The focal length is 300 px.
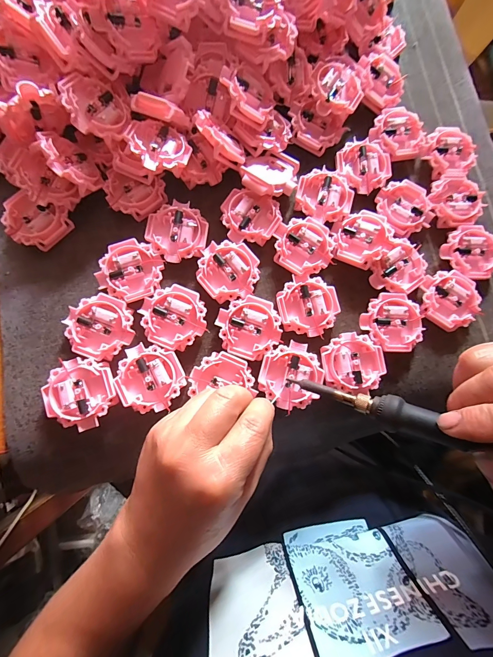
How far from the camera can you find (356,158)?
28.9 centimetres

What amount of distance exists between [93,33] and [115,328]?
0.231 metres

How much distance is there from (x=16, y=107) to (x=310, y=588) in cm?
41.3

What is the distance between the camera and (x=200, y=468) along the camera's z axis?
166 millimetres

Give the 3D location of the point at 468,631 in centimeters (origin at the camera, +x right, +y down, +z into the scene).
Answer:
(13.0, 17.8, 17.5)

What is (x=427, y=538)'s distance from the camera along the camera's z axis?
0.785ft

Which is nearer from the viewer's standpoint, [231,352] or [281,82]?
[231,352]

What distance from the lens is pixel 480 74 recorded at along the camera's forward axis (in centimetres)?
118.9

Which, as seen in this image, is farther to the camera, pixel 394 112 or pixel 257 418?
pixel 394 112

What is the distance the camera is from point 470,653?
0.540 ft

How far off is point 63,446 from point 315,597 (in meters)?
0.219

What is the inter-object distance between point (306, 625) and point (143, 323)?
0.237m

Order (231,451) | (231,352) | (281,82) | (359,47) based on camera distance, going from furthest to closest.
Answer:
(359,47), (281,82), (231,352), (231,451)

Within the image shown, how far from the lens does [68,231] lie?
0.877ft

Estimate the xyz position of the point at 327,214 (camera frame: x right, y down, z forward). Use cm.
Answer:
(7.4, -10.6, 27.6)

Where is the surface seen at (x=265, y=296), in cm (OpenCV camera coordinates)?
(1.7, -2.9, 27.2)

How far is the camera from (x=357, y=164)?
28.9 centimetres

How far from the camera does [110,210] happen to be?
0.270 metres

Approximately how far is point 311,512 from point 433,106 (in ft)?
1.463

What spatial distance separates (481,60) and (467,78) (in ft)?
4.424

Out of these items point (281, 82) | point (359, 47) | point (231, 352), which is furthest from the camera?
point (359, 47)

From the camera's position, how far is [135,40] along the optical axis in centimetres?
24.7

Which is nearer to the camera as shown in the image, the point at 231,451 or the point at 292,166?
the point at 231,451
